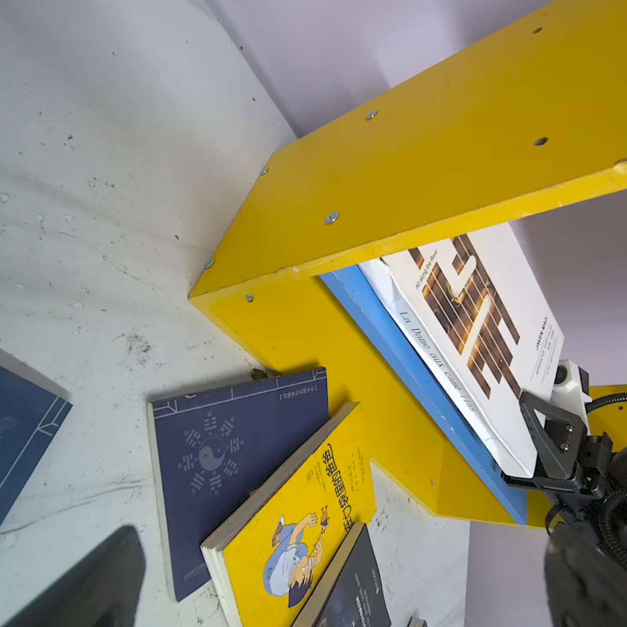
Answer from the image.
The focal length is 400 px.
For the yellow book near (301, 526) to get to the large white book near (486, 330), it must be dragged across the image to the right.
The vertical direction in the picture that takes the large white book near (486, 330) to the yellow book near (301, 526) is down.
